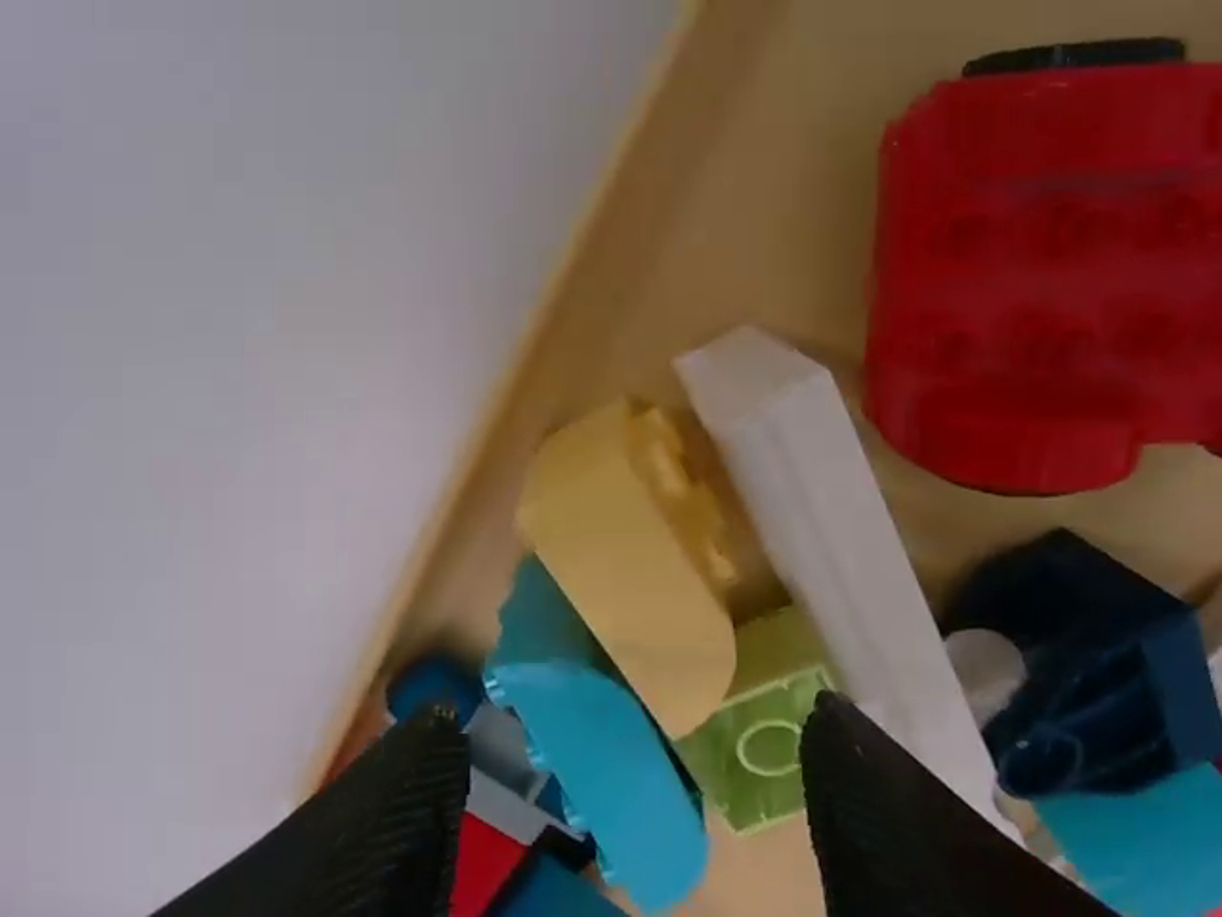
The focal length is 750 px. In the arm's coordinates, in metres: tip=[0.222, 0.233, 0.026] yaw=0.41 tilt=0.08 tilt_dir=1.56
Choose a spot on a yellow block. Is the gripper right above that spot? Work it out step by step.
Yellow block: pixel (615, 570)
Spot straight below the gripper: (626, 641)
Gap right in the picture: about -0.001 m
Gap up in the picture: about 0.012 m
Picture right, in the arm's axes = (cos(yaw), sin(yaw)) = (cos(0.41), sin(0.41)) = (0.917, 0.399)
Picture up, in the arm's axes = (-sin(yaw), cos(yaw)) = (-0.399, 0.917)
Move = gap right * picture right + gap up * picture up = -0.001 * (0.917, 0.399) + 0.012 * (-0.399, 0.917) = (-0.006, 0.011) m
Target = tip + move = (0.222, 0.233) + (-0.006, 0.011) = (0.216, 0.244) m
Length of the move = sqrt((-0.006)^2 + 0.011^2) = 0.013 m
Lined up (within 0.02 m)? 0.013 < 0.02, so yes
